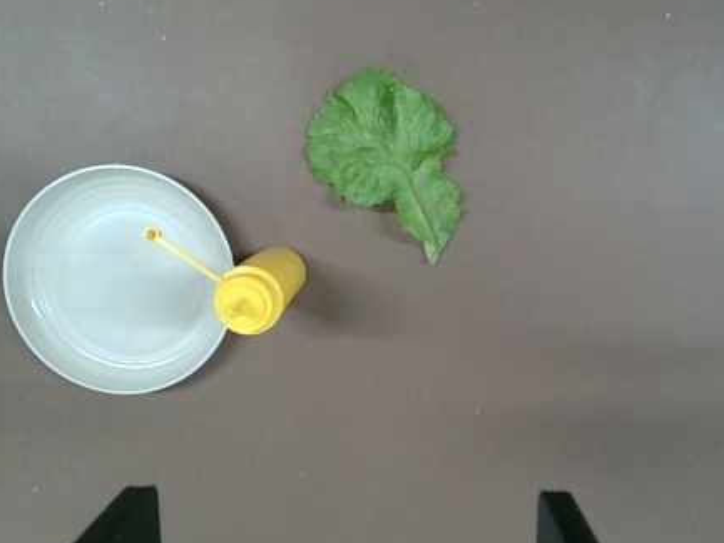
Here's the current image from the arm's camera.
(1) gripper pushed 800 millimetres where it points... still short of the leaf seen at (380, 137)? Reply YES or NO.
Solution: NO
(2) How far should the fingers shift up or down, in the wrist frame, to be in line with the leaf seen at (380, 137)?
Solution: 126 millimetres up
